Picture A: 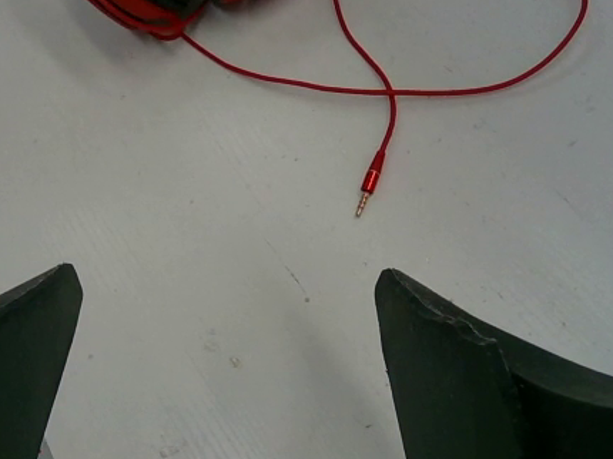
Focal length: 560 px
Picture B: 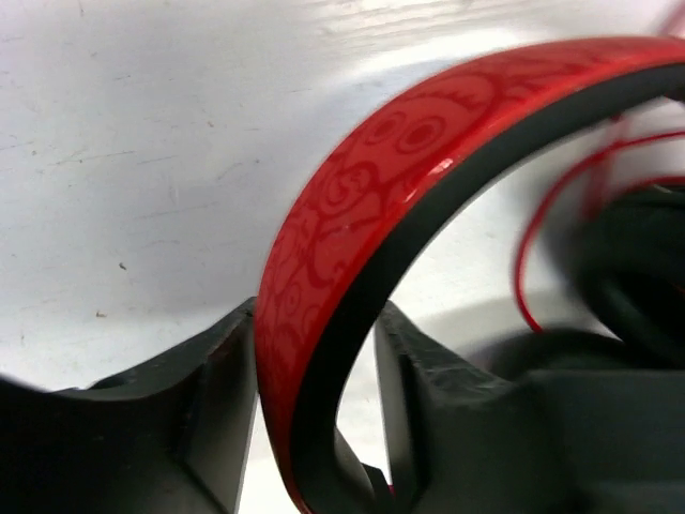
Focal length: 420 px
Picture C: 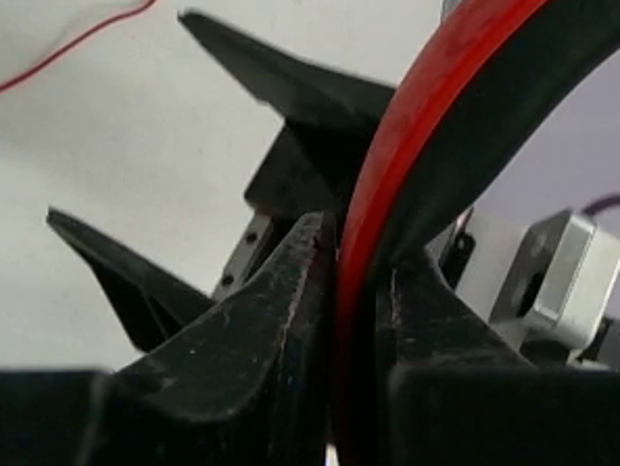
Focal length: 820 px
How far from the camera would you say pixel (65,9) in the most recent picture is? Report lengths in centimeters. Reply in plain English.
Estimated at 50.0 cm.
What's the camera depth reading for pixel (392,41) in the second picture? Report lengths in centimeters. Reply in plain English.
The camera is 12.8 cm from pixel (392,41) in the second picture.
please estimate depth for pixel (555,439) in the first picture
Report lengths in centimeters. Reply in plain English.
It's 6.8 cm away.
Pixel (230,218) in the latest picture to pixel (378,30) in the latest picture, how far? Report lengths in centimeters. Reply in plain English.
26.8 cm
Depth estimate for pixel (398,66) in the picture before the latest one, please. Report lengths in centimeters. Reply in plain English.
I'd say 13.2 cm.
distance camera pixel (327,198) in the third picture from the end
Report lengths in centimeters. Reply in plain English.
I'd estimate 30.9 cm.
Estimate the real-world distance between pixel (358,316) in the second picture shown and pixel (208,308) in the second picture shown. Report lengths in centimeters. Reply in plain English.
Looks like 9.3 cm.
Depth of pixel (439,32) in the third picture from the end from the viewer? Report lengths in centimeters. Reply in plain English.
Depth: 33.8 cm.
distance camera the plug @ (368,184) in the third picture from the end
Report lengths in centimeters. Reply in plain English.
I'd estimate 30.4 cm.
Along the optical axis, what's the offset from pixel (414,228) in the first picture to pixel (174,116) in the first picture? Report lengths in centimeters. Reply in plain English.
I'd say 4.9 cm.
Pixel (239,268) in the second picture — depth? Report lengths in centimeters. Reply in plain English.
It's roughly 15.9 cm from the lens.
